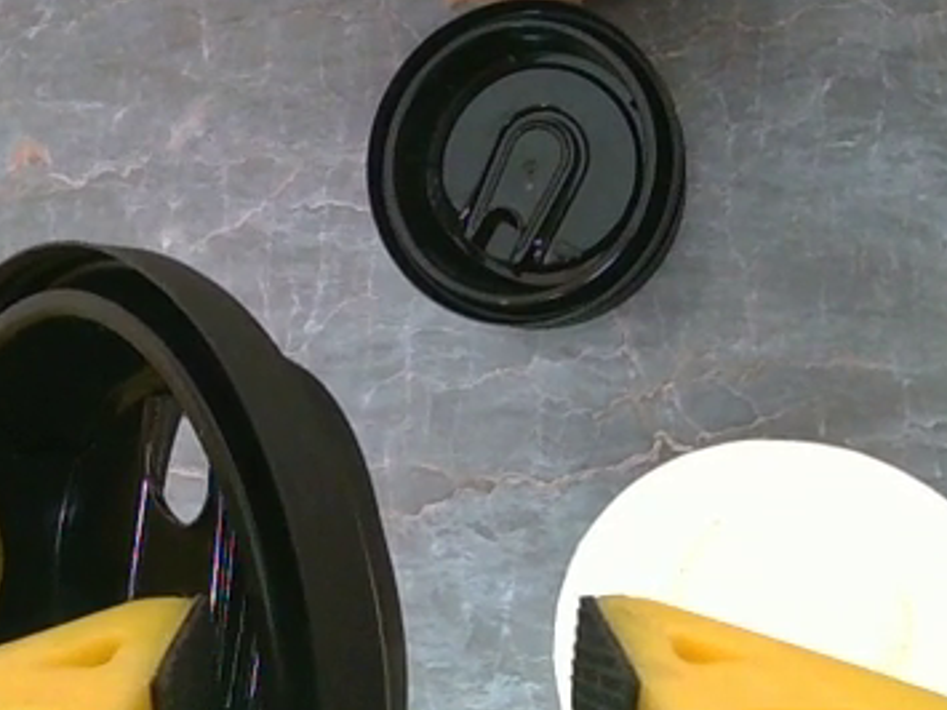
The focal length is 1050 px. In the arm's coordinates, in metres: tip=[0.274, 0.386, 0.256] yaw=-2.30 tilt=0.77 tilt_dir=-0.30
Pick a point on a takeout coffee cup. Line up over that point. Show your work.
Takeout coffee cup: pixel (780, 537)
Going straight down, the gripper lands at: (393, 642)
Error right in the picture: about 0.029 m
Error up in the picture: about 0.005 m
Picture right, in the arm's axes = (cos(yaw), sin(yaw)) = (cos(-2.30), sin(-2.30)) = (-0.666, -0.746)
Picture up, in the arm's axes = (-sin(yaw), cos(yaw)) = (0.746, -0.666)
Move = error right * picture right + error up * picture up = 0.029 * (-0.666, -0.746) + 0.005 * (0.746, -0.666) = (-0.016, -0.025) m
New position = tip + move = (0.274, 0.386) + (-0.016, -0.025) = (0.258, 0.361) m
Distance to move = sqrt((-0.016)^2 + (-0.025)^2) = 0.030 m
Lined up before moving (within 0.02 m)? 0.030 >= 0.02, so no
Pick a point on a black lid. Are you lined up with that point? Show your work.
Black lid: pixel (302, 489)
Going straight down, the gripper lands at: (393, 642)
Error right in the picture: about -0.006 m
Error up in the picture: about 0.013 m
Picture right, in the arm's axes = (cos(yaw), sin(yaw)) = (cos(-2.30), sin(-2.30)) = (-0.666, -0.746)
Picture up, in the arm's axes = (-sin(yaw), cos(yaw)) = (0.746, -0.666)
Move = error right * picture right + error up * picture up = -0.006 * (-0.666, -0.746) + 0.013 * (0.746, -0.666) = (0.014, -0.004) m
New position = tip + move = (0.274, 0.386) + (0.014, -0.004) = (0.288, 0.382) m
Distance to move = sqrt(0.014^2 + (-0.004)^2) = 0.015 m
Lined up (within 0.02 m)? 0.015 < 0.02, so yes
